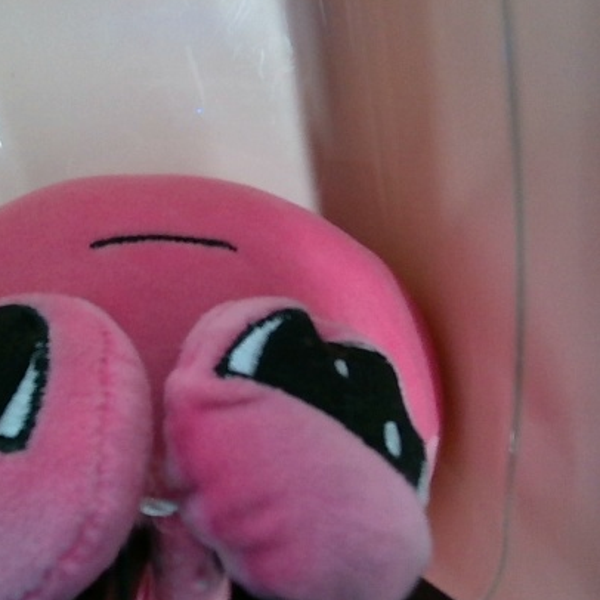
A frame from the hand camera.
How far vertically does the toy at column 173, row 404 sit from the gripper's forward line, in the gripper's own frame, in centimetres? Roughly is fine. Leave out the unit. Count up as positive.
5
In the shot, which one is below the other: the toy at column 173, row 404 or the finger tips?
the finger tips
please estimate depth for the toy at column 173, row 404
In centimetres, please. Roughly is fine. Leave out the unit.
9
